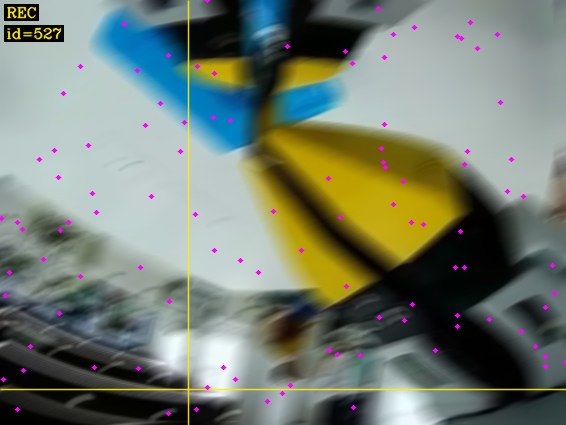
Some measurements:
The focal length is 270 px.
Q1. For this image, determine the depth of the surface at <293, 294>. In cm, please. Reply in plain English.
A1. Looking through the camera, the surface at <293, 294> is about 198 centimetres away.

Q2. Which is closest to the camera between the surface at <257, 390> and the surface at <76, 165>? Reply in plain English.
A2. Of the surface at <257, 390> and the surface at <76, 165>, the camera is closer to the surface at <76, 165>.

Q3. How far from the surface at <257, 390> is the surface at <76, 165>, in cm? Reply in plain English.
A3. Taking depth into account, the surface at <76, 165> and the surface at <257, 390> are 413 centimetres apart.

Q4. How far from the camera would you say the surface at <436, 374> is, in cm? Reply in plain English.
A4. Seen from the camera, the surface at <436, 374> lies at a depth of 7 centimetres.

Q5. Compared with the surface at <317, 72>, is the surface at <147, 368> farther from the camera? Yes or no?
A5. Yes

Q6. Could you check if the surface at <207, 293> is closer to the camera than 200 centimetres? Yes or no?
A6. No

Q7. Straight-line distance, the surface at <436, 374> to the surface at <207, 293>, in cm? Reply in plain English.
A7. Straight-line distance, the surface at <436, 374> to the surface at <207, 293>: 269 centimetres.

